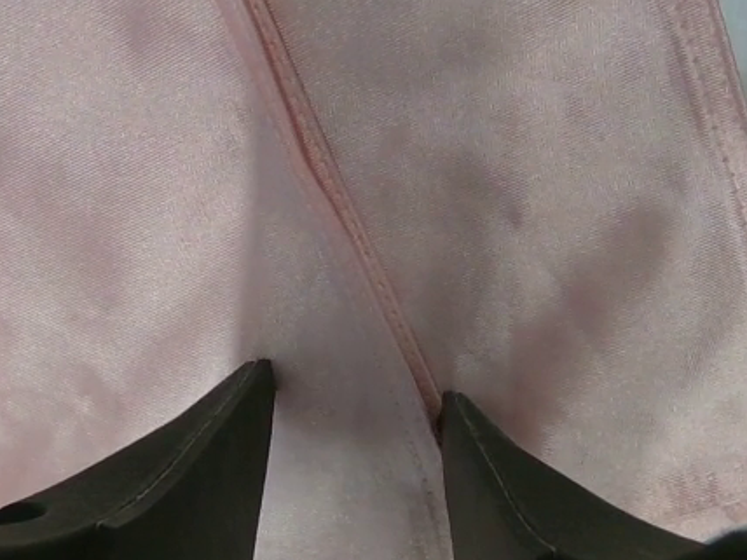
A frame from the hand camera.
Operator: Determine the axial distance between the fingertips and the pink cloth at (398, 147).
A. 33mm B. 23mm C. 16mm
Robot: A.
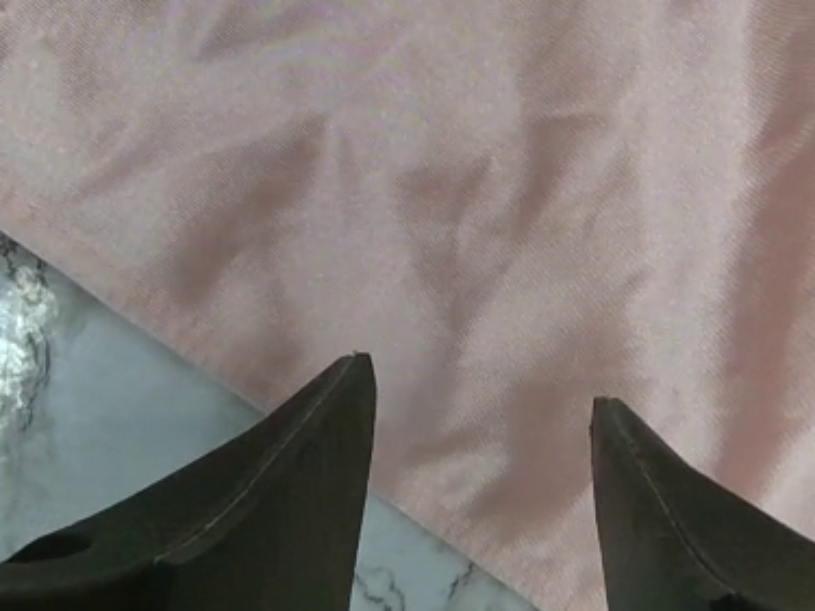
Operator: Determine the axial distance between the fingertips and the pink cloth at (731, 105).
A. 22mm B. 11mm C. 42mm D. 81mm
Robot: D.
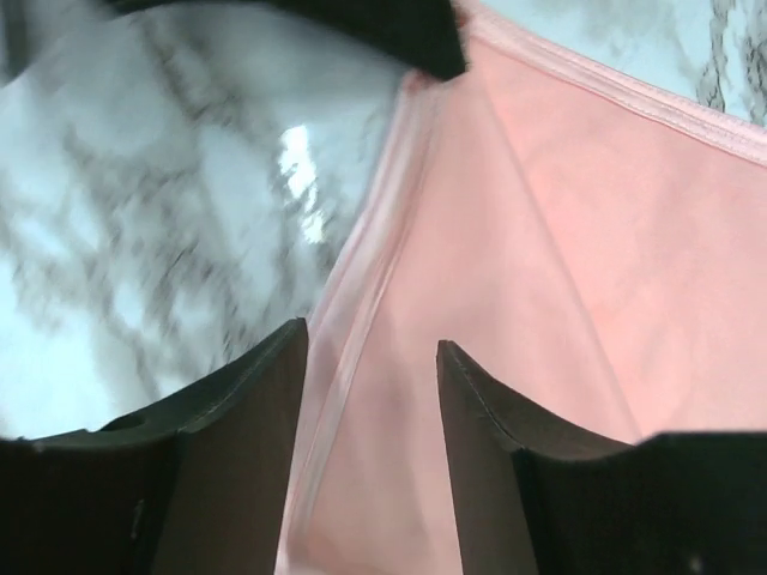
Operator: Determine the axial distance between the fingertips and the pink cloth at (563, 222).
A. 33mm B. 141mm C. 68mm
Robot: C.
